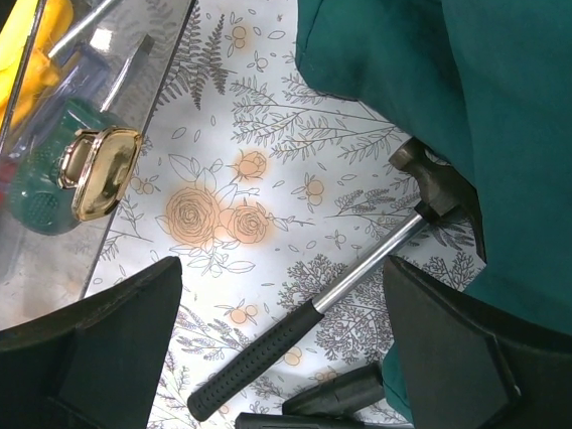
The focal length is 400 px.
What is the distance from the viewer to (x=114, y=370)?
3.59 inches

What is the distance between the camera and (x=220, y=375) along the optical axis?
10.93 inches

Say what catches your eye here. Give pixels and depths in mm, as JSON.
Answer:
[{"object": "hammer", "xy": [317, 310], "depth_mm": 251}]

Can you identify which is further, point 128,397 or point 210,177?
point 210,177

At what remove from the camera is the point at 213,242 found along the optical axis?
0.903 feet

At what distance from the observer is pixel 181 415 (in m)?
0.304

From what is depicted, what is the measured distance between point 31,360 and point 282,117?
0.211 meters

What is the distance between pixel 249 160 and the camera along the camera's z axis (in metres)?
0.261

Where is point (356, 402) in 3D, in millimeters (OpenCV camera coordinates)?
(45, 118, 247)

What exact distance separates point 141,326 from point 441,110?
0.155 m

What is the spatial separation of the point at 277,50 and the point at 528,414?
232mm

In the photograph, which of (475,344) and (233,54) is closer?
(475,344)

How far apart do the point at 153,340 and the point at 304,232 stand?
15.4cm

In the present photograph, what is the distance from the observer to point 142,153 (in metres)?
0.278

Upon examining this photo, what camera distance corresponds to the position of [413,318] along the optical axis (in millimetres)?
114

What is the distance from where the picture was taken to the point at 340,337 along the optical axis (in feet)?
0.872

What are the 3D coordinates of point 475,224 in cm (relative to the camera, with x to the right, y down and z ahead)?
(10.9, 0.5, 22.5)
